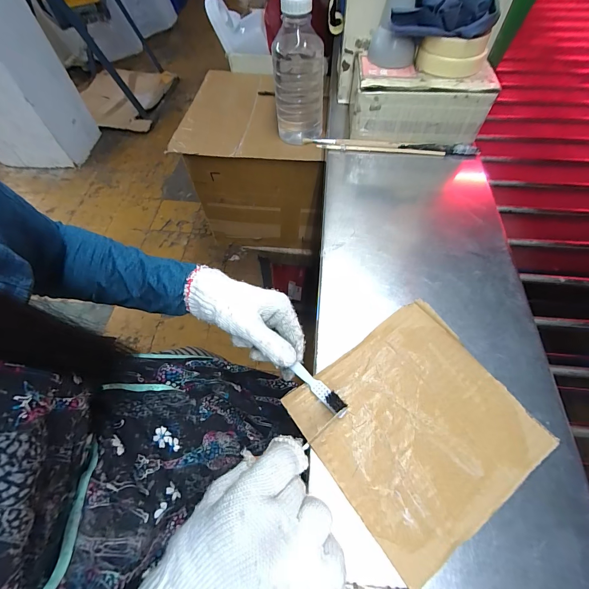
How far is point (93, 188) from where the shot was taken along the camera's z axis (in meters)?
1.677

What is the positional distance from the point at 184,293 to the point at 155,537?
21.1cm

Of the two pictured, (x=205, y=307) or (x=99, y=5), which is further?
(x=99, y=5)

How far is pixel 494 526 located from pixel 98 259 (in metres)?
0.442

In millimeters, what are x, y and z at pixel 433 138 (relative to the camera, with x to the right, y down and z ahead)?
(217, -243, 479)

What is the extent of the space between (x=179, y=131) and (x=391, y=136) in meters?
0.464

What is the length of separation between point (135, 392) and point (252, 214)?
54.6 cm

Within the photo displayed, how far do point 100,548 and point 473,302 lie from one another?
0.405 metres

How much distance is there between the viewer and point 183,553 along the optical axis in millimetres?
179

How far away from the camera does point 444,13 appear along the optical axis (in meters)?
0.390

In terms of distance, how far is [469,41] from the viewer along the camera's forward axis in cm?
40.2

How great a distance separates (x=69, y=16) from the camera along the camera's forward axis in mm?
1528

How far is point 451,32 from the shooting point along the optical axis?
402 millimetres

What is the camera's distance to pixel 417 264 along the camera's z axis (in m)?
0.375

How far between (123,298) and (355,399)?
0.272m

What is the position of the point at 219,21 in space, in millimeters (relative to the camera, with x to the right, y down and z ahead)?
(-184, -666, 748)

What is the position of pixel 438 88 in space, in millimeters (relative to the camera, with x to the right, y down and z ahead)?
(200, -286, 425)

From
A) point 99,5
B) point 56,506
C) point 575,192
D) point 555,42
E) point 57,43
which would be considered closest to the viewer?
point 56,506

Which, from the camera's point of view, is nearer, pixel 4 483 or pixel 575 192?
pixel 4 483

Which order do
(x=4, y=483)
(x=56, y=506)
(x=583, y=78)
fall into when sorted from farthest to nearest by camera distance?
(x=583, y=78) > (x=56, y=506) > (x=4, y=483)

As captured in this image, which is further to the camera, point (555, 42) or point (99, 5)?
point (99, 5)

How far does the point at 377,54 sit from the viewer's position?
18.74 inches

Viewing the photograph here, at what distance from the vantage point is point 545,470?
0.262 m
